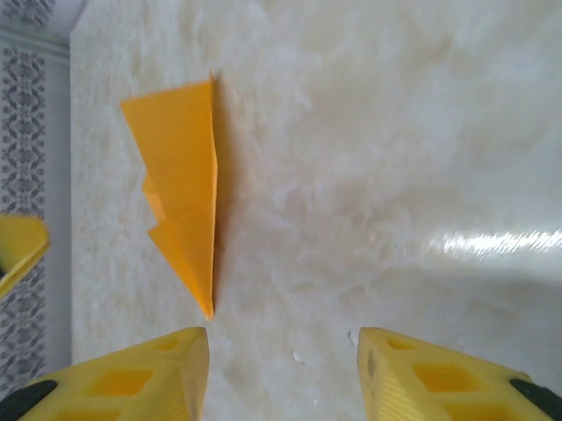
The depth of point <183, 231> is 283 mm.
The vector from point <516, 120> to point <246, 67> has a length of 194 mm.
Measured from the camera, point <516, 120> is 137 mm away.
